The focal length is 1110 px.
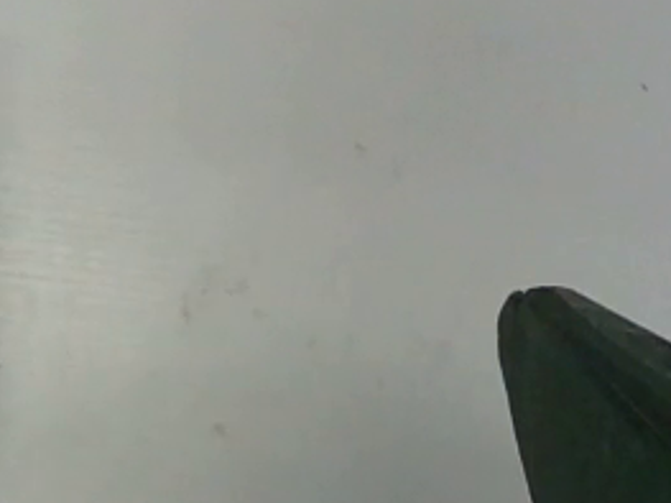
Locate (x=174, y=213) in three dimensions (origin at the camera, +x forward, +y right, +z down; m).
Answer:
(0.450, -0.067, -0.016)

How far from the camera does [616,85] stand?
488 mm

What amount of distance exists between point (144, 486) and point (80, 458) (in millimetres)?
27

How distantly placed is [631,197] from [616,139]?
2.6 cm

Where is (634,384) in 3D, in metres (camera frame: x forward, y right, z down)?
(0.112, 0.028, 0.013)

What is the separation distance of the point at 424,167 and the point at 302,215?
0.183 ft

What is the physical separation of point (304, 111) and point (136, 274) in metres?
0.097

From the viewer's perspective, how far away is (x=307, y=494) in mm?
451

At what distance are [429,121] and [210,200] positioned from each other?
99 mm

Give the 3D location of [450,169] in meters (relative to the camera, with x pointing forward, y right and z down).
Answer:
(0.472, 0.046, -0.035)

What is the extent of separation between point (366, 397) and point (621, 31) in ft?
0.631

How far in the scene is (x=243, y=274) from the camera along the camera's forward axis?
1.486 ft

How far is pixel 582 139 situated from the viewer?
0.483 metres

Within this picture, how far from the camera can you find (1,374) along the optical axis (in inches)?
17.03

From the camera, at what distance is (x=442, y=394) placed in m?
0.464

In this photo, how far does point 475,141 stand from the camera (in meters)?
0.475

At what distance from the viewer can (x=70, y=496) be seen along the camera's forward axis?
0.434m

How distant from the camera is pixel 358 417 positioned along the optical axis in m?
0.457
